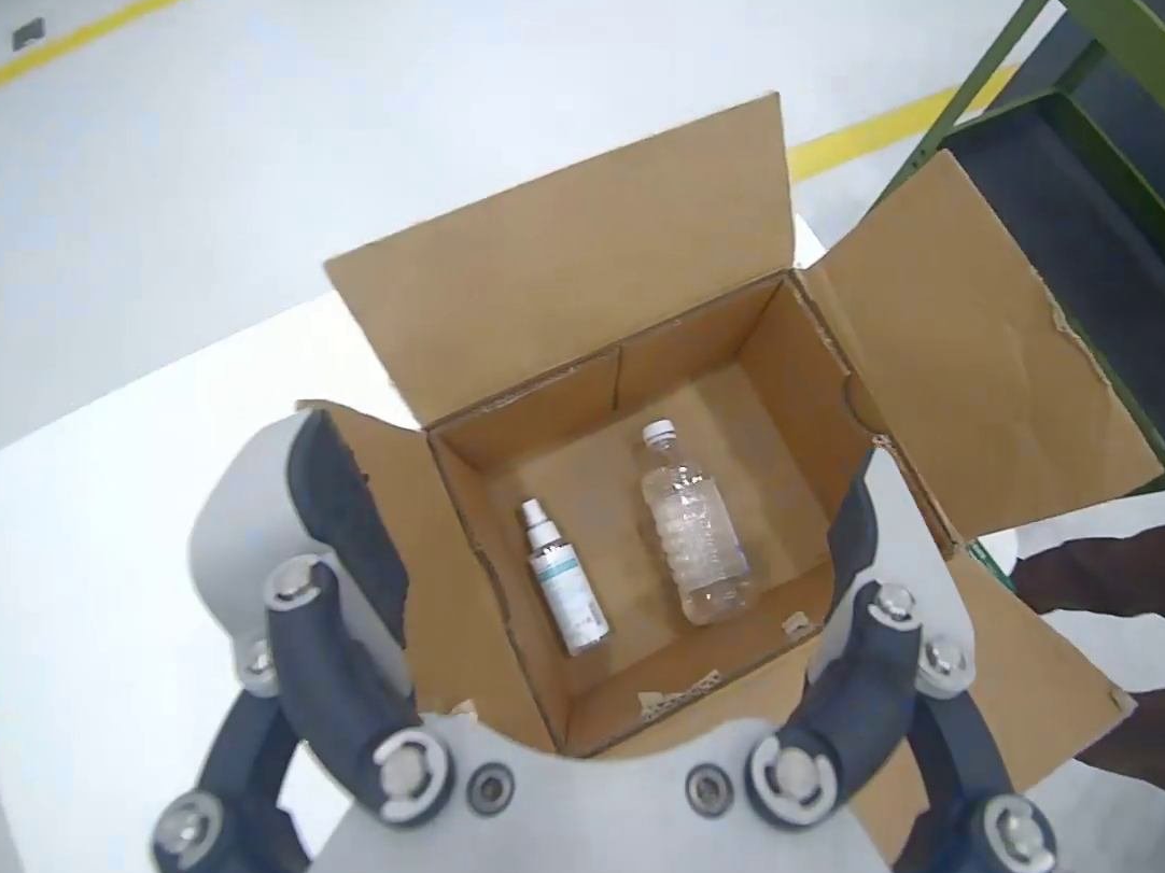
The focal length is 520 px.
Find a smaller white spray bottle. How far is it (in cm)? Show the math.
Location: (566, 576)
Opposite edges: (528, 500), (591, 645)
Size in the image = √((591 - 528)² + (645 - 500)²) = 158 px
Actual size ≈ 13.7 cm
Distance = focal length · actual size / size in the image = 520 · 13.7 / 158 = 45.1 cm
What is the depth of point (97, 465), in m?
0.497
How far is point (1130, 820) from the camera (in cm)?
95.8
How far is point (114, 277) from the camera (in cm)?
119.2
